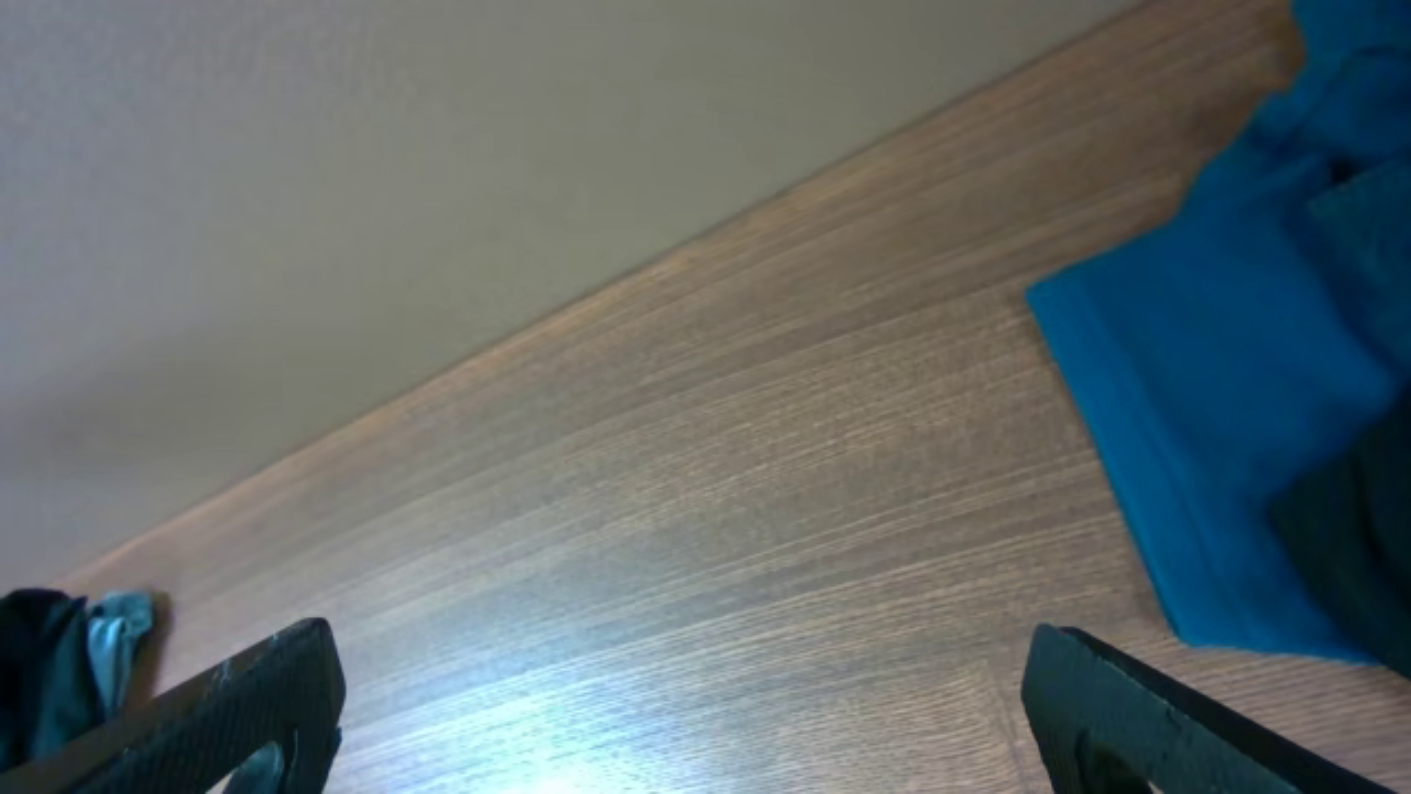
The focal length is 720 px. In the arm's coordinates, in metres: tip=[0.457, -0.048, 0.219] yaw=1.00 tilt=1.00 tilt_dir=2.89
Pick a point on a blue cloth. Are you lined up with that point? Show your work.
Blue cloth: pixel (1235, 398)
Spot straight below the gripper: (959, 740)
Gap right in the picture ≈ 0.124 m
Gap up in the picture ≈ 0.116 m
Picture right, in the arm's axes = (cos(yaw), sin(yaw)) = (cos(1.00), sin(1.00)) = (0.540, 0.841)
Picture up, in the arm's axes = (-sin(yaw), cos(yaw)) = (-0.841, 0.540)
Move = gap right * picture right + gap up * picture up = 0.124 * (0.540, 0.841) + 0.116 * (-0.841, 0.540) = (-0.031, 0.167) m
Target = tip + move = (0.457, -0.048) + (-0.031, 0.167) = (0.426, 0.119) m
Distance to move = sqrt((-0.031)^2 + 0.167^2) = 0.170 m
Lined up (within 0.02 m)? 0.170 >= 0.02, so no
